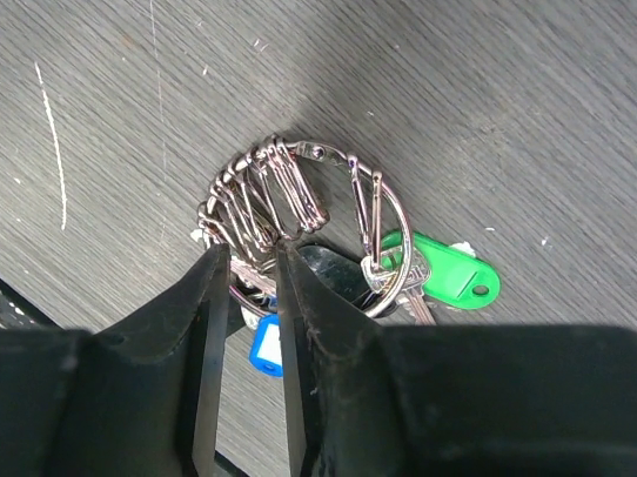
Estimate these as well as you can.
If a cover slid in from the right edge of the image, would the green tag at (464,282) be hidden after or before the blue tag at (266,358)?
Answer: Before.
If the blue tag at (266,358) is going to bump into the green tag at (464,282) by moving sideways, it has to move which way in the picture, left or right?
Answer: Right.
